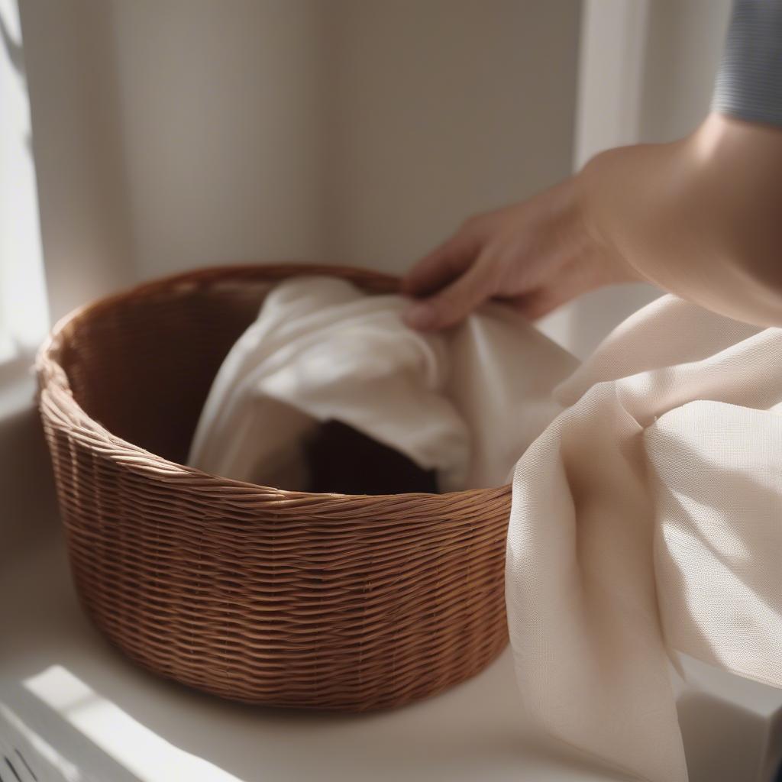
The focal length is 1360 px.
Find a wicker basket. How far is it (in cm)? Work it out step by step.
Pixel: (245, 538)
Edge pixels: (41, 350), (444, 686)
Size in pixels = √((444 − 41)² + (686 − 350)²) = 525 px
Real size ≈ 34.0 cm
Depth = focal length × real size / size in pixels = 1360 × 34.0 / 525 = 88.1 cm
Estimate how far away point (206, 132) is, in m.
1.181
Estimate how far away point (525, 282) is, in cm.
103.4
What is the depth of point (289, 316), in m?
1.060
